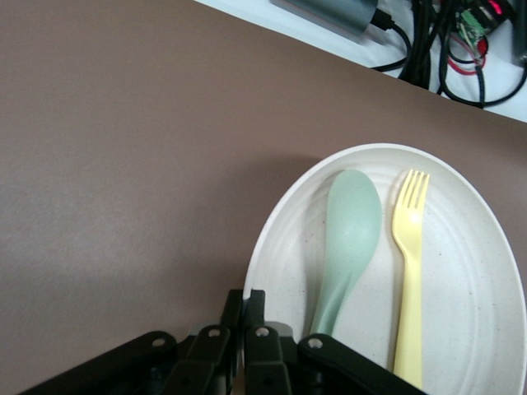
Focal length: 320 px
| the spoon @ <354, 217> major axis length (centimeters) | 8.1 |
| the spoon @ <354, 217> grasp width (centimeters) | 2.9 |
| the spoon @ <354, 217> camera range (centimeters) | 18.9 |
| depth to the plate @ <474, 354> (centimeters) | 20.7 |
